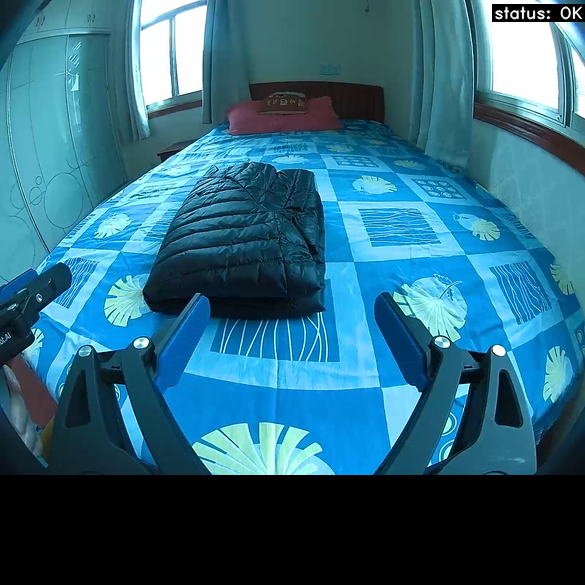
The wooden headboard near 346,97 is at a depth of sixty-one inches.
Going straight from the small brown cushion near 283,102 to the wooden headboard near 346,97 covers twenty-three inches.
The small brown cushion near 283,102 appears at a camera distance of fifty-four inches.
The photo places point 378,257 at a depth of fifteen inches.
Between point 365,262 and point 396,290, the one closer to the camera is point 396,290.
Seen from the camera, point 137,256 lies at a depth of fifteen inches.
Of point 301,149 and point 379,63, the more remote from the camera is point 379,63.
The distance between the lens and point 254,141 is forty-six inches.
